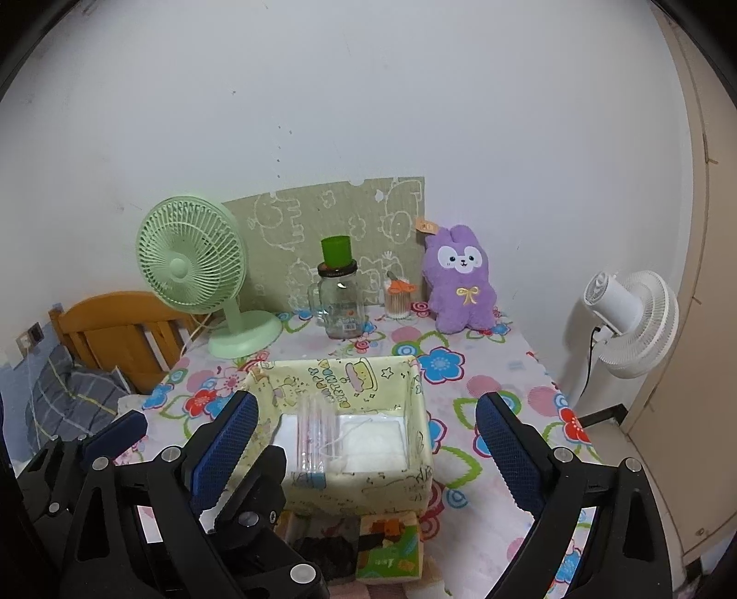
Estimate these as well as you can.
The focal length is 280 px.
Looking through the camera, pixel (550, 156) is about 18.7 inches away.
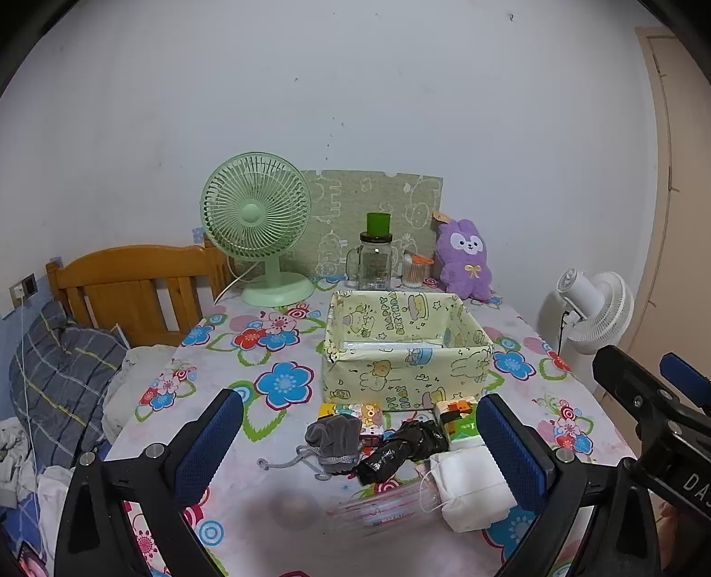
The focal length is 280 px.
Looking through the camera, pixel (442, 387) is about 11.9 inches away.
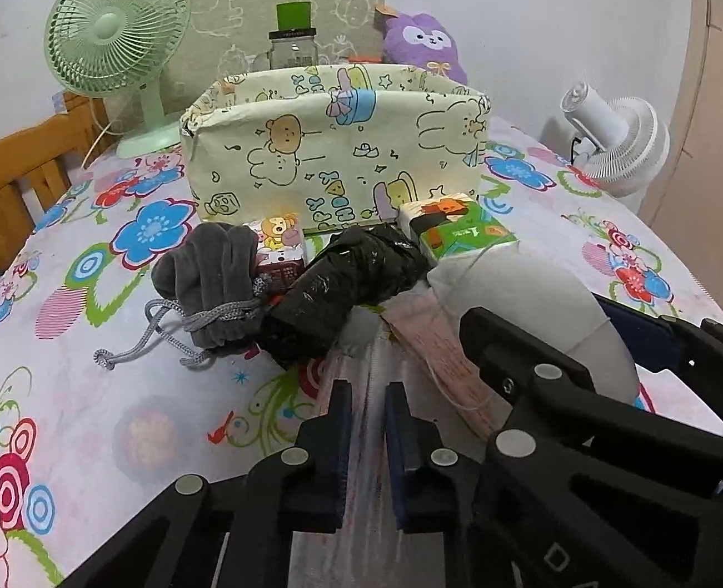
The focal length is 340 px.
Looking through the camera, pixel (552, 384) is about 2.6 inches away.
